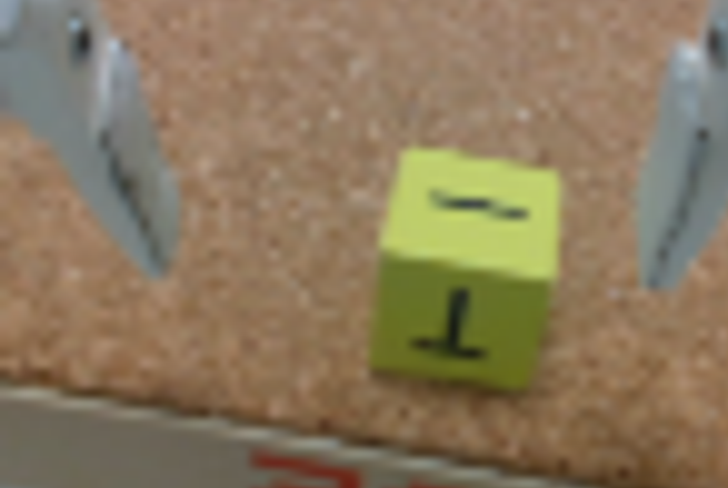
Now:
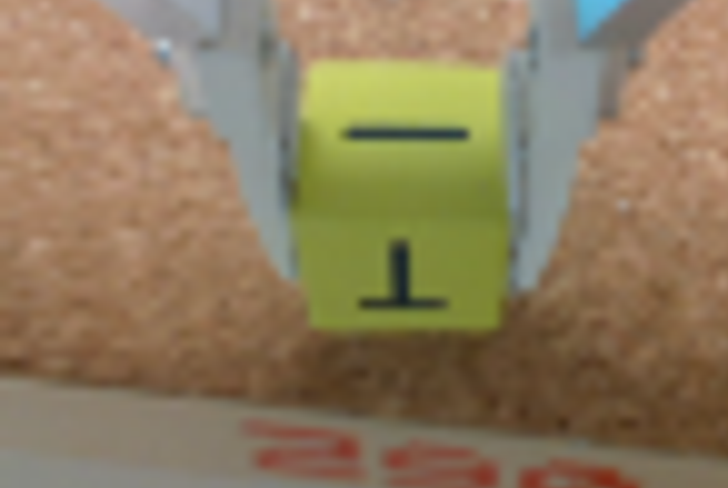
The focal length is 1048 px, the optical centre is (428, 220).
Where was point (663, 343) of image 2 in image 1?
[653, 408]
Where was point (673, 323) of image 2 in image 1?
[661, 392]
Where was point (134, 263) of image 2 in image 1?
[164, 298]
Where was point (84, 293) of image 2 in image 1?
[115, 319]
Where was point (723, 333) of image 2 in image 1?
[706, 404]
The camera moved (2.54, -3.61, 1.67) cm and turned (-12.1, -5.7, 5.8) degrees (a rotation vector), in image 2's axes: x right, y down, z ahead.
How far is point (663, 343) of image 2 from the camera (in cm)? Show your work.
Same point in image 1: (653, 408)
Lens distortion: small
Corrected for the turn = (653, 408) rotated by (12.1, 5.7, -5.8) degrees = (768, 158)
Disparity in y = 158 - 343 = -185 px
Pixels from centre = 158 - 220 = -62 px
Depth = (focal length × move down - pixels from centre × move ahead) / disparity = (1048 × (-3.61) - (-62) × 1.67) / (-185) = (-3783.28 - (-103.54)) / (-185) = -3679.74 / (-185) = 19.9 cm
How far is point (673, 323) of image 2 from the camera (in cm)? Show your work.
Same point in image 1: (661, 392)
Lens distortion: small
Corrected for the turn = (661, 392) rotated by (12.1, 5.7, -5.8) degrees = (776, 141)
Disparity in y = 141 - 323 = -182 px
Pixels from centre = 141 - 220 = -79 px
Depth = (focal length × move down - pixels from centre × move ahead) / disparity = (1048 × (-3.61) - (-79) × 1.67) / (-182) = (-3783.28 - (-131.93)) / (-182) = -3651.35 / (-182) = 20.1 cm
